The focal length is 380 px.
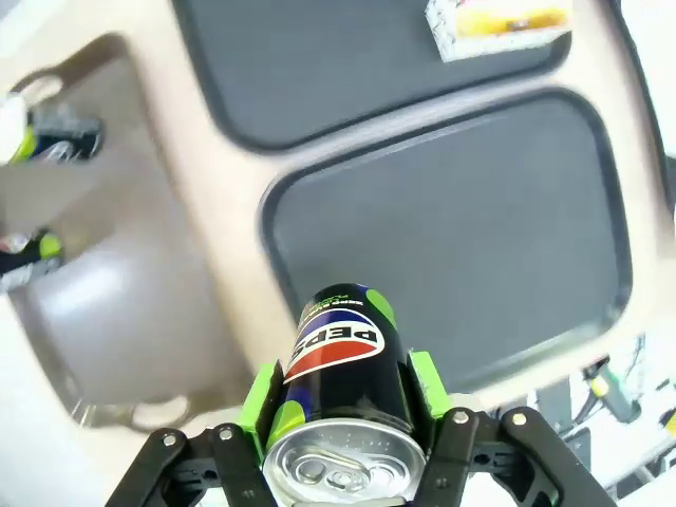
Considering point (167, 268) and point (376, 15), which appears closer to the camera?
point (376, 15)

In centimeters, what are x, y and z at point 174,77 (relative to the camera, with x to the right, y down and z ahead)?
(-15.4, -17.6, 28.9)

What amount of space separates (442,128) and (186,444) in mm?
300

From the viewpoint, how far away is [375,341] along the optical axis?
0.135m

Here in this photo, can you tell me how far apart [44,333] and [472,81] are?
54.1 cm

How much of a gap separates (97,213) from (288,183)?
199mm

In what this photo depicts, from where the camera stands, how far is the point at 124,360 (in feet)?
1.217

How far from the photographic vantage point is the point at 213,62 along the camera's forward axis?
28.4cm

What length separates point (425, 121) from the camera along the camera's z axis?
0.302m

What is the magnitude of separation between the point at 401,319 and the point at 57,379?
0.424 meters

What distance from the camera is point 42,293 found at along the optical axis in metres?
0.348

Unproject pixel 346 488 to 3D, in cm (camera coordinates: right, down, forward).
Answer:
(0.0, 6.2, 9.8)

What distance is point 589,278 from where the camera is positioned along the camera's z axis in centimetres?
34.3

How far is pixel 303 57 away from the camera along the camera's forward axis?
28.5 centimetres

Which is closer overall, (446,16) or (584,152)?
(446,16)

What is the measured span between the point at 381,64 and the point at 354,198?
0.386 ft

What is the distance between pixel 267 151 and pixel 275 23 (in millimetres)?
115

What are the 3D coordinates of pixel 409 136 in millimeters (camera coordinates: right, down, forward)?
(54, -115, 306)

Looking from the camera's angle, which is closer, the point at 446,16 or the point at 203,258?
the point at 446,16

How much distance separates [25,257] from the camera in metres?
0.272

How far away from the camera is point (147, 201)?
319mm
